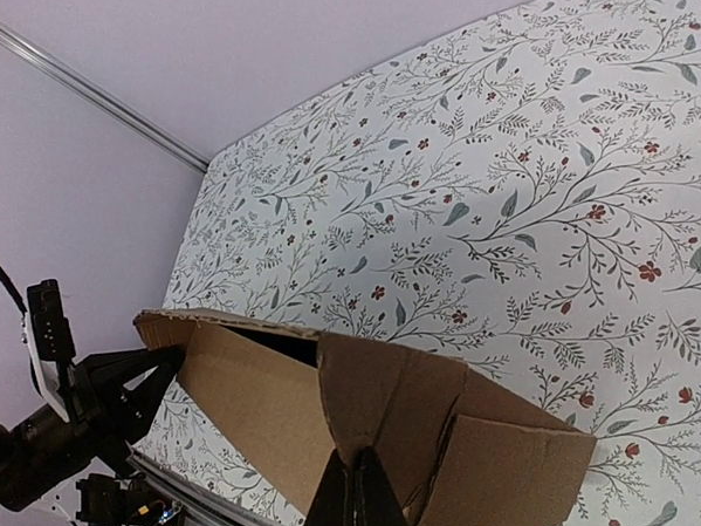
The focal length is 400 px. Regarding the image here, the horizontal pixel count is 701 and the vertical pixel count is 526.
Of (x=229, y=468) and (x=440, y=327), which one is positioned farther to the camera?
(x=229, y=468)

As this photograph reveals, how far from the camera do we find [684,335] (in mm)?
228

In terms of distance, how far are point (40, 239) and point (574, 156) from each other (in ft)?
2.94

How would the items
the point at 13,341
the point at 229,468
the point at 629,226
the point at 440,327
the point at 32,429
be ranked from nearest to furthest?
the point at 32,429, the point at 629,226, the point at 440,327, the point at 229,468, the point at 13,341

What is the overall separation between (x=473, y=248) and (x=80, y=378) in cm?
36.8

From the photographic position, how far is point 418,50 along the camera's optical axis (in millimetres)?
583

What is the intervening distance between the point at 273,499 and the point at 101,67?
0.89 metres

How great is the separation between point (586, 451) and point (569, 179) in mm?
252

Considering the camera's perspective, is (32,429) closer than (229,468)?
Yes

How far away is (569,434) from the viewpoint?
0.574ft

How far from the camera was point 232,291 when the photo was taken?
632 mm

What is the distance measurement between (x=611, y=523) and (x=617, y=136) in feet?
1.13

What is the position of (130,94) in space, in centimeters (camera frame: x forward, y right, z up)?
(76.2, -50.4, 38.4)

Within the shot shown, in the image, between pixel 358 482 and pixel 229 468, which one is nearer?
pixel 358 482

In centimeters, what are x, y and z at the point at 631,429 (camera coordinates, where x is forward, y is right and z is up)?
(22.9, 20.9, -12.5)

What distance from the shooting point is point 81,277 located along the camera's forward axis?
696mm

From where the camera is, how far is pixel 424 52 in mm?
573

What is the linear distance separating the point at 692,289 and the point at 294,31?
0.67m

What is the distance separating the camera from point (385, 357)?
0.10 m

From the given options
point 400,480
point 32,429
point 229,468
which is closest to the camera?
point 400,480

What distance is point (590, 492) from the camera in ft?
0.75

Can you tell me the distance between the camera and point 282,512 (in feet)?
1.29

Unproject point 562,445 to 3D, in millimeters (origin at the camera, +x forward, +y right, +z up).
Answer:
(170, 108, -94)
